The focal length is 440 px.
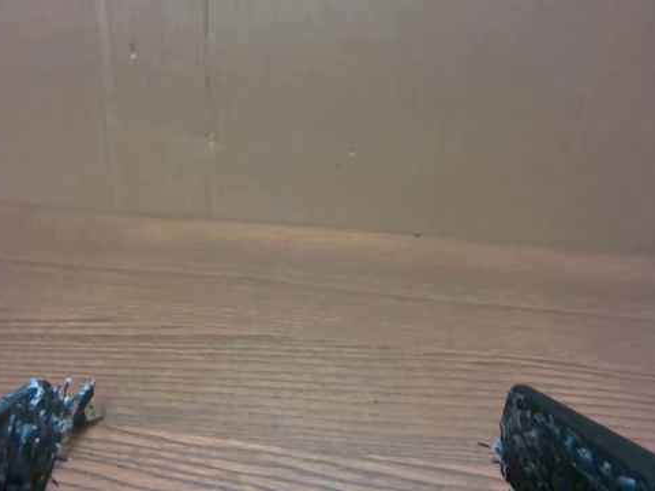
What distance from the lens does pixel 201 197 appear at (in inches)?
24.62

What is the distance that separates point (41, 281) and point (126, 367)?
186mm

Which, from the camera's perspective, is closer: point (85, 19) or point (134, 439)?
point (134, 439)

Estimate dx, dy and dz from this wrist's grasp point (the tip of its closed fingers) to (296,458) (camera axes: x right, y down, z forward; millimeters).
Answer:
(-12, 108, 199)

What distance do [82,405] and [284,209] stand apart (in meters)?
0.386

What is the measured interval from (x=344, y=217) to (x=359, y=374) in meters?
0.300

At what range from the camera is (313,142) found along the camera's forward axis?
59.2 cm

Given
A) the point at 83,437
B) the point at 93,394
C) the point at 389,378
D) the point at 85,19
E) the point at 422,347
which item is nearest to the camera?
the point at 83,437

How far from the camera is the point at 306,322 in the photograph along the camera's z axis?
1.408 feet

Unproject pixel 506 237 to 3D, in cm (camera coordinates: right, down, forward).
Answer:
(24.9, -1.1, 64.2)

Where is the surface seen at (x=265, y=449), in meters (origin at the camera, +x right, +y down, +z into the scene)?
(-0.043, 0.138, 0.297)

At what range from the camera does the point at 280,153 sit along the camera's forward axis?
23.58 inches

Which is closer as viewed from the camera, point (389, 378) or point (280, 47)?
point (389, 378)

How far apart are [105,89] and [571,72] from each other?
58.8cm

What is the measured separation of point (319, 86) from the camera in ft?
1.845

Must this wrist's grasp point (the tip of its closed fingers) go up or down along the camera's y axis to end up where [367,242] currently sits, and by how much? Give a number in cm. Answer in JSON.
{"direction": "up", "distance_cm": 3.9}

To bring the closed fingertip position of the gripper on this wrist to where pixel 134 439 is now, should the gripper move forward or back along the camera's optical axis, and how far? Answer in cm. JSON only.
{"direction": "forward", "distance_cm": 19.7}

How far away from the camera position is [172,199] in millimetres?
628

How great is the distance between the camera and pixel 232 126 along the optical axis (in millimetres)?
585

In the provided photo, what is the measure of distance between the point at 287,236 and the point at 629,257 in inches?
18.15

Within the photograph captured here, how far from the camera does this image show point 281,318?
432mm

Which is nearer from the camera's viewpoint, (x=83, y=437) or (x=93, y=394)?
(x=83, y=437)

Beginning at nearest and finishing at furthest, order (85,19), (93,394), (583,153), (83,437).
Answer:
(83,437), (93,394), (85,19), (583,153)

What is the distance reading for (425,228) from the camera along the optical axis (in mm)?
639

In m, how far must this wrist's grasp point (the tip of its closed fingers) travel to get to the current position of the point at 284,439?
0.235

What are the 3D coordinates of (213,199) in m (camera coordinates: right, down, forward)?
(-0.165, -0.066, 0.627)

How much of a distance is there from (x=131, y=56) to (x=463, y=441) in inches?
22.29
